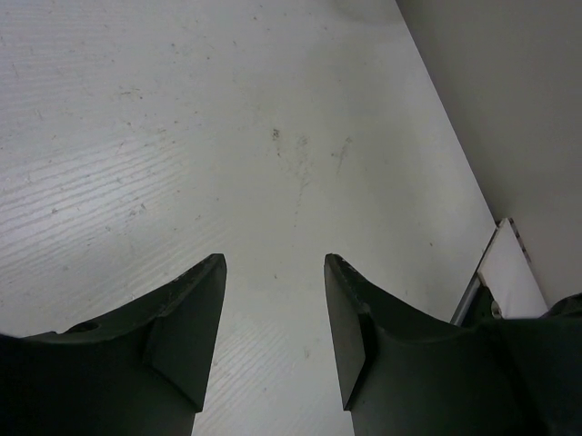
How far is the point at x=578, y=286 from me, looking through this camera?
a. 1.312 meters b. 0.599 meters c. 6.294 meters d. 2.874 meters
b
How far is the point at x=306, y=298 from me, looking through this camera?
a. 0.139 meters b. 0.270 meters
b
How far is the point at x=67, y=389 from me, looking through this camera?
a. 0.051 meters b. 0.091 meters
a
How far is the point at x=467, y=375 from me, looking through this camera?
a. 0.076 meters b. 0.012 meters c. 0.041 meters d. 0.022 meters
c
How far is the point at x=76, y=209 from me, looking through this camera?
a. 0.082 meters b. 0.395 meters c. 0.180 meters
c
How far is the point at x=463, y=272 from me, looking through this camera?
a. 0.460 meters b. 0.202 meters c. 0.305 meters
a
